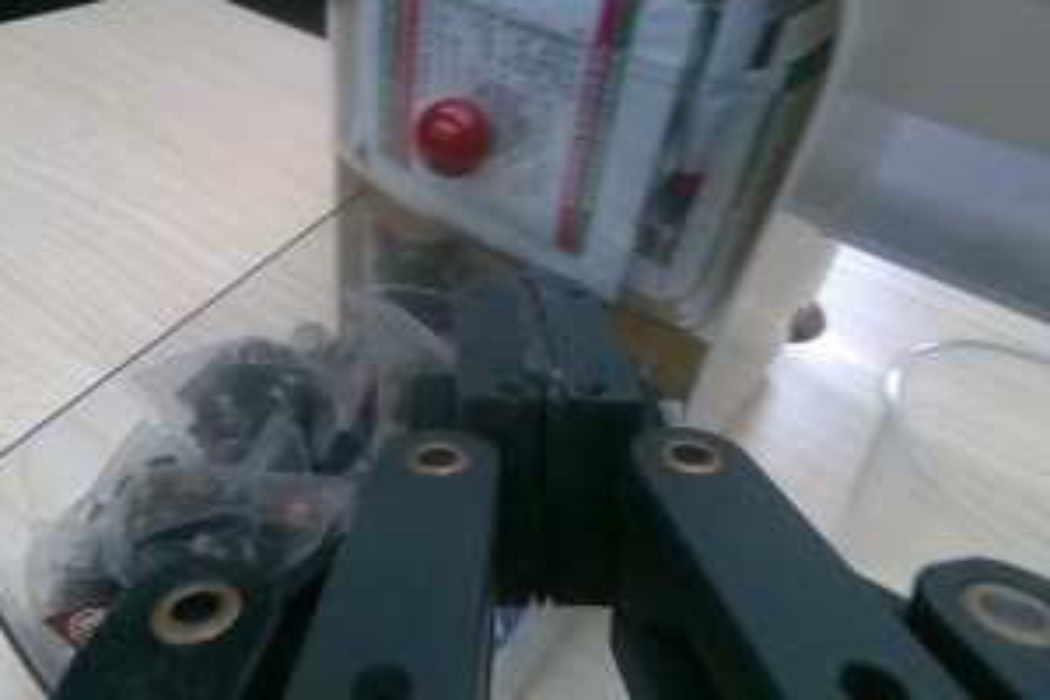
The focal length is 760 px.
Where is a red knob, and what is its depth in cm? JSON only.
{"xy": [453, 134], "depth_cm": 16.3}
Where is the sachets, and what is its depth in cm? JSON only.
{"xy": [232, 446], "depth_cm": 20.4}
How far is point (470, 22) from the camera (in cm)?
16.1
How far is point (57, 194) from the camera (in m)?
0.38
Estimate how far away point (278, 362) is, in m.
0.21
